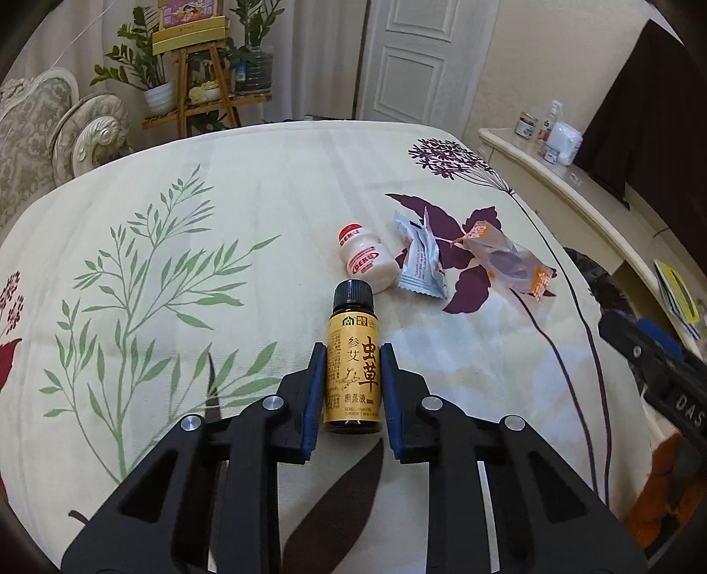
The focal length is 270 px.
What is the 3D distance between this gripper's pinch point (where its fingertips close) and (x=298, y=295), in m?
0.046

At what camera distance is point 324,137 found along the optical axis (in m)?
0.278

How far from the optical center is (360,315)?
119mm

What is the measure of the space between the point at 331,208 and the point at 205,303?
0.114 metres

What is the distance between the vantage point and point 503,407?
0.118 meters

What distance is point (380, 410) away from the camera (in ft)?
0.319

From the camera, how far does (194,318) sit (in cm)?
13.2

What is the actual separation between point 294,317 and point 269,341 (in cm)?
1.9

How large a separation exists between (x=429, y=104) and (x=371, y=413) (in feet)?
5.955

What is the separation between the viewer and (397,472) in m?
0.098

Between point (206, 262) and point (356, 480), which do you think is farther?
point (206, 262)

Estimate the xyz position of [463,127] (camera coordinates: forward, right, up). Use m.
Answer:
(1.312, 0.641, 0.925)

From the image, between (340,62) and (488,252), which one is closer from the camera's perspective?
(488,252)

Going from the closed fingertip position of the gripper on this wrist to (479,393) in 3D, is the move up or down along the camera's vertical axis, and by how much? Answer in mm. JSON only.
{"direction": "down", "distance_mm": 21}

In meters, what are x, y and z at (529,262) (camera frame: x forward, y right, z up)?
(0.161, 0.122, 0.016)

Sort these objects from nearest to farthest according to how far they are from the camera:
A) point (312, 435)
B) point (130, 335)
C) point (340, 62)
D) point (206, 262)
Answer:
1. point (312, 435)
2. point (130, 335)
3. point (206, 262)
4. point (340, 62)

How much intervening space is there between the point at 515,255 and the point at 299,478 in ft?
0.597

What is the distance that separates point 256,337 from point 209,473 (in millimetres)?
83

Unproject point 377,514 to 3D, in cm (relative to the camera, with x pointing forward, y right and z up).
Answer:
(8.5, 1.0, -9.7)

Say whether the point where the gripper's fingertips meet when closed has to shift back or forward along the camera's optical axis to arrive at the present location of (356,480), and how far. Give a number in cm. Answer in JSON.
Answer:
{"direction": "back", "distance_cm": 3.6}

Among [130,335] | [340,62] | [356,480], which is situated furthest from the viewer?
[340,62]

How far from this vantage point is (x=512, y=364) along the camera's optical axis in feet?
0.439

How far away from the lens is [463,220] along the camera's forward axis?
208mm

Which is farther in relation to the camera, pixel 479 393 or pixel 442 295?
pixel 442 295

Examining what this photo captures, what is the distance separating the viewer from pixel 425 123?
4.926 ft

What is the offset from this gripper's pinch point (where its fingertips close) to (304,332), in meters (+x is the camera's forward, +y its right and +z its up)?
(0.005, -0.025, 0.011)

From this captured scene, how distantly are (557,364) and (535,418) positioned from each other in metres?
0.041
